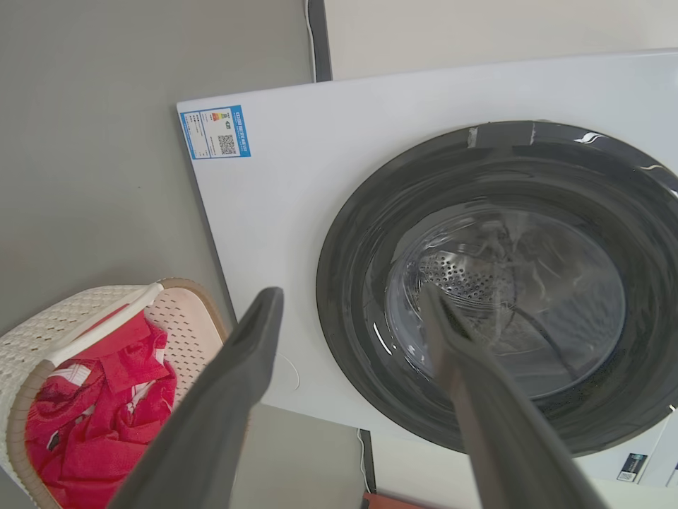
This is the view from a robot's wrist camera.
<question>Depth of pixel (553, 317) from the viewer?
(A) 26.3 centimetres
(B) 9.4 centimetres
(C) 15.7 centimetres
(D) 44.2 centimetres</question>
<answer>D</answer>
<question>Depth to pixel (430, 213), please.
(A) 101.6 centimetres
(B) 66.0 centimetres
(C) 42.9 centimetres
(D) 156.2 centimetres</question>
<answer>C</answer>
<question>I'd like to know the distance between pixel (436, 218) and pixel (378, 111).
(A) 7.7 centimetres
(B) 14.6 centimetres</question>
<answer>B</answer>
<question>Let me know the depth of pixel (10, 124).
(A) 99.4 centimetres
(B) 167.6 centimetres
(C) 58.9 centimetres
(D) 35.0 centimetres</question>
<answer>D</answer>
<question>camera to pixel (436, 218) distance pls
(A) 61.3 centimetres
(B) 43.4 centimetres
(C) 30.7 centimetres
(D) 21.7 centimetres</question>
<answer>B</answer>
<question>Pixel (378, 111) — depth?
(A) 26.9 centimetres
(B) 94.1 centimetres
(C) 40.8 centimetres
(D) 61.9 centimetres</question>
<answer>C</answer>
